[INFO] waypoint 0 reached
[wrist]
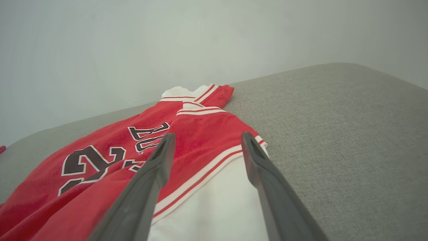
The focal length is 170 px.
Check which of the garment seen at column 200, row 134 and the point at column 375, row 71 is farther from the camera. point at column 375, row 71
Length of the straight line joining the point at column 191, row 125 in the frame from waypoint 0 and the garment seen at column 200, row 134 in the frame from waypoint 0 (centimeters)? 1.8
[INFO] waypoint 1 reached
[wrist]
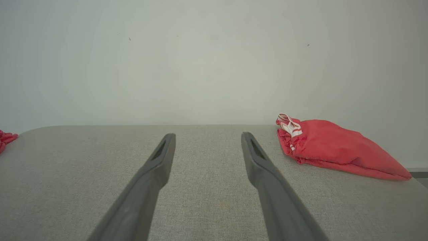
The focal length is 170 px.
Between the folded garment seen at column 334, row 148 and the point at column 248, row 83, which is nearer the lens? folded garment seen at column 334, row 148
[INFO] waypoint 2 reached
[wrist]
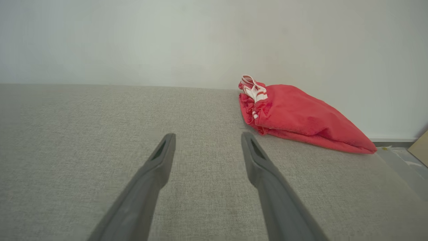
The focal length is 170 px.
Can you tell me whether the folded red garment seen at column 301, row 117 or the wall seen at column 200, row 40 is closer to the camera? folded red garment
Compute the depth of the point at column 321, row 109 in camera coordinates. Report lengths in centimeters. 28.3
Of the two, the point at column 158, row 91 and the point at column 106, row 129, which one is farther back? point at column 158, row 91
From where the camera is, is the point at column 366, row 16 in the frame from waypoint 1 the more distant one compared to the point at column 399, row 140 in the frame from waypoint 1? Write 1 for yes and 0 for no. 0
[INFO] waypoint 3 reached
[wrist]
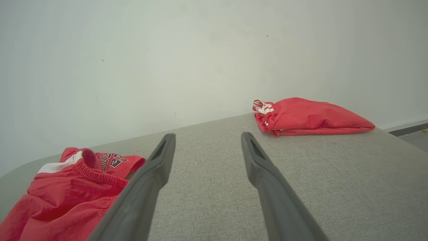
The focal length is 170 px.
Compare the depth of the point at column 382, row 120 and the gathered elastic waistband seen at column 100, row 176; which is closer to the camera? gathered elastic waistband seen at column 100, row 176
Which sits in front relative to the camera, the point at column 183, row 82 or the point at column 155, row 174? point at column 155, row 174
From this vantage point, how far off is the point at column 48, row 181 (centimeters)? 22.0
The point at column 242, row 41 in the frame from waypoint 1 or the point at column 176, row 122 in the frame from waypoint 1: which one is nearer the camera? point at column 242, row 41 in the frame from waypoint 1
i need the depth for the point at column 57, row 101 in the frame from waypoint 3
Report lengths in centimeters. 62.6
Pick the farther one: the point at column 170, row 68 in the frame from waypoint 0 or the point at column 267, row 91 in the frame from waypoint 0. point at column 170, row 68 in the frame from waypoint 0
